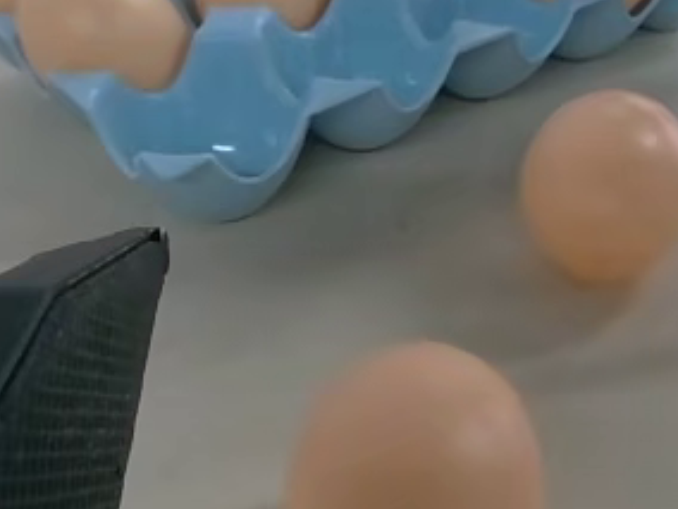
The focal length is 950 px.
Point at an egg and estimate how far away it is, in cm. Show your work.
Pixel: (416, 500)
Endpoints: (285, 504), (545, 504)
Size in the image = 545 − 285 = 260 px
True size ≈ 3.8 cm
Distance from the camera = focal length × true size / size in the image = 950 × 3.8 / 260 = 13.9 cm
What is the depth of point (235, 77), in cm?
22.6
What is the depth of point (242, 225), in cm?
22.3
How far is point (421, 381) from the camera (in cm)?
13.8
